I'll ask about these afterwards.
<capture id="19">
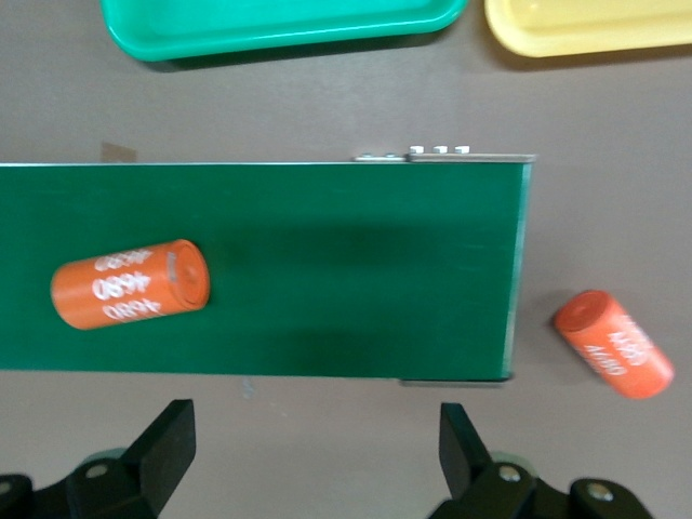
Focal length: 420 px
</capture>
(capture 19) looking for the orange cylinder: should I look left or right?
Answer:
Left
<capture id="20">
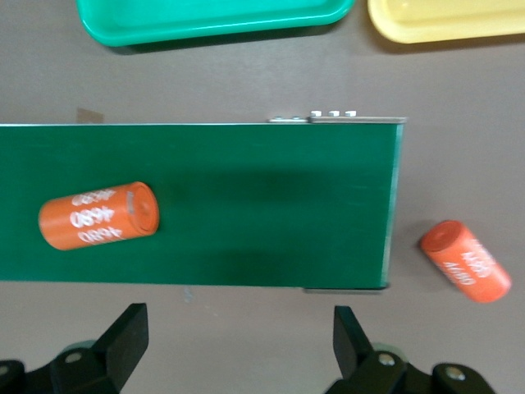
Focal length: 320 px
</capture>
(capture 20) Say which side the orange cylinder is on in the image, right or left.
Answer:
Left
